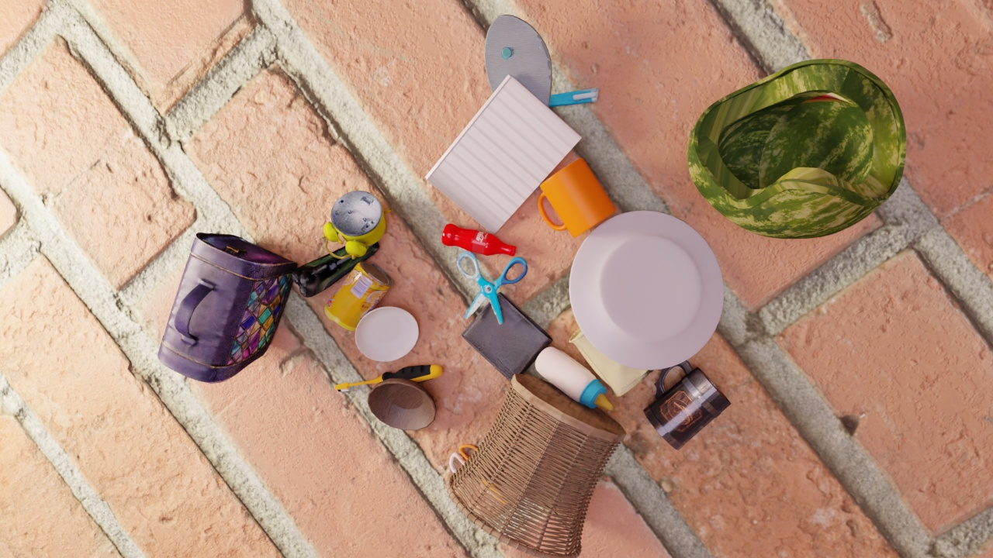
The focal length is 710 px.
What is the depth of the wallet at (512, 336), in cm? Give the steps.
Opposite edges: (478, 313), (533, 363)
Physical size across the line of sight ≈ 12.0 cm
Apparent size = sqrt((533 - 478)^2 + (363 - 313)^2) = 74 px
Distance = focal length * physical size / apparent size = 710 * 12.0 / 74 = 115.1 cm
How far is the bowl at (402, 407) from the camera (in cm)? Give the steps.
Opposite edges: (368, 404), (435, 404)
Physical size across the line of sight ≈ 11.2 cm
Apparent size = 435 - 368 = 67 px
Distance = focal length * physical size / apparent size = 710 * 11.2 / 67 = 118.7 cm
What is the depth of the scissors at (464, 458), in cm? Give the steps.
Opposite edges: (469, 443), (503, 504)
Physical size across the line of sight ≈ 11.7 cm
Apparent size = sqrt((503 - 469)^2 + (504 - 443)^2) = 70 px
Distance = focal length * physical size / apparent size = 710 * 11.7 / 70 = 118.7 cm
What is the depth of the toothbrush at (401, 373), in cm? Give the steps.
Opposite edges: (336, 384), (443, 371)
Physical size across the line of sight ≈ 18.2 cm
Apparent size = sqrt((443 - 336)^2 + (384 - 371)^2) = 108 px
Distance = focal length * physical size / apparent size = 710 * 18.2 / 108 = 119.6 cm
